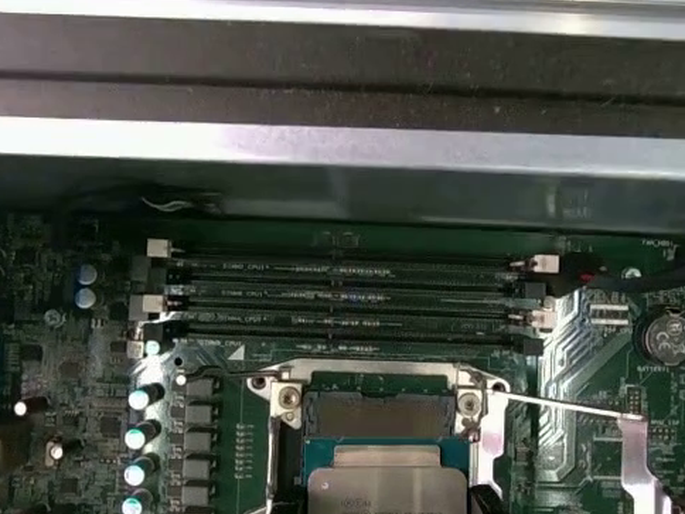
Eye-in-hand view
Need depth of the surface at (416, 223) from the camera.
21.9 cm
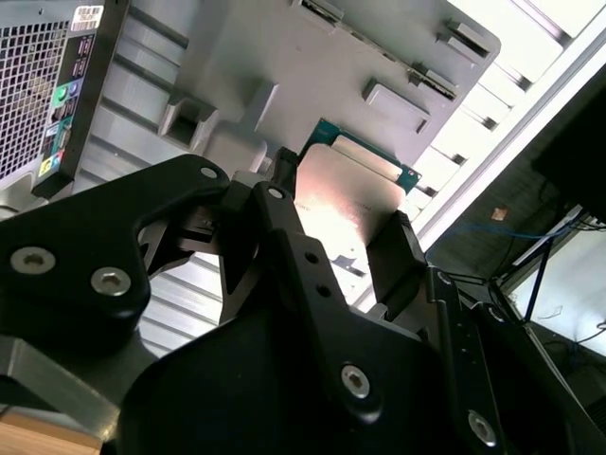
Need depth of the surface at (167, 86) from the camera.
31.7 cm
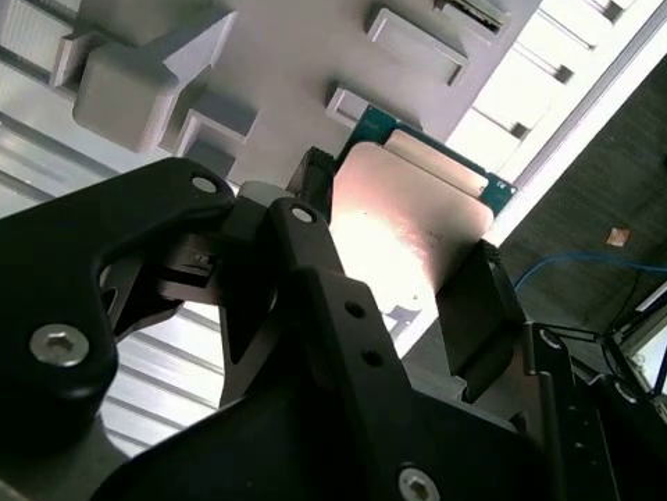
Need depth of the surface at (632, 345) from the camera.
130.5 cm
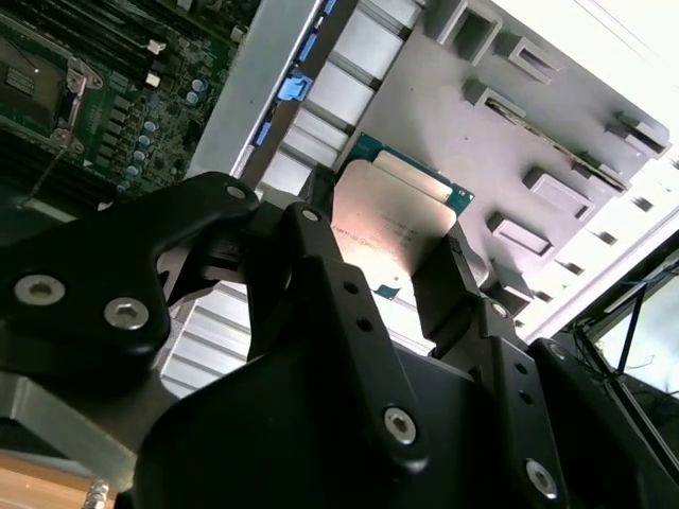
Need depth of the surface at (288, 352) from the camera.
7.8 cm
